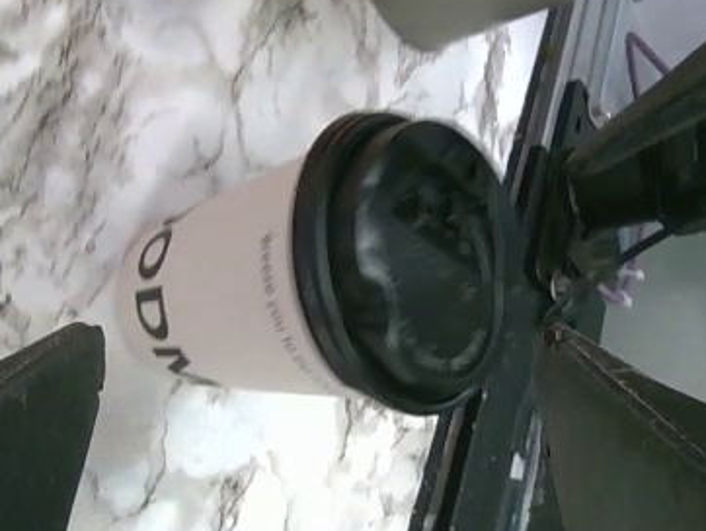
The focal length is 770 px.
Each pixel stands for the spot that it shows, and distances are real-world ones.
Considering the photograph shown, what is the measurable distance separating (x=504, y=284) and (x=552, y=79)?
40.4 centimetres

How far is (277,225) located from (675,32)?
0.716 m

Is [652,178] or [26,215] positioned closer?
[26,215]

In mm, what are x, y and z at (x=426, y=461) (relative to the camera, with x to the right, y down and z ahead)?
(38, 102, 403)

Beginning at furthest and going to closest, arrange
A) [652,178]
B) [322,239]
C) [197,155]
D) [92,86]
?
[652,178] → [197,155] → [92,86] → [322,239]

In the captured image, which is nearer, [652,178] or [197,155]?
[197,155]

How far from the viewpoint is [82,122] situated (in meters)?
0.271

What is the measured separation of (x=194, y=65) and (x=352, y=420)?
175mm

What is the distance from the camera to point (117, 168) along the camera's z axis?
280 millimetres

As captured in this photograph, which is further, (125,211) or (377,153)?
(125,211)

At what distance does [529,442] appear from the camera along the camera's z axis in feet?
1.594

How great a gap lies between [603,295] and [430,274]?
1.413 ft

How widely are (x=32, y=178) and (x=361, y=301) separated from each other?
0.132 metres

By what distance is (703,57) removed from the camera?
190 mm

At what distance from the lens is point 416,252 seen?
0.206m

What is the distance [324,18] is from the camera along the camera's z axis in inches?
15.18

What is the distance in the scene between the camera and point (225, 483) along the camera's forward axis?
29.9cm

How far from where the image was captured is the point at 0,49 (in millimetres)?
251

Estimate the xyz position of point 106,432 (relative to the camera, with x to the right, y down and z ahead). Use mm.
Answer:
(-85, 57, 263)

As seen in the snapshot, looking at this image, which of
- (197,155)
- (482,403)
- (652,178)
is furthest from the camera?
(652,178)

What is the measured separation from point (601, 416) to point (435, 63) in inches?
14.96

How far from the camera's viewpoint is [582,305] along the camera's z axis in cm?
55.9

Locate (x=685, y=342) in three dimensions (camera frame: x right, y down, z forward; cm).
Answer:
(32.2, 7.4, 74.0)
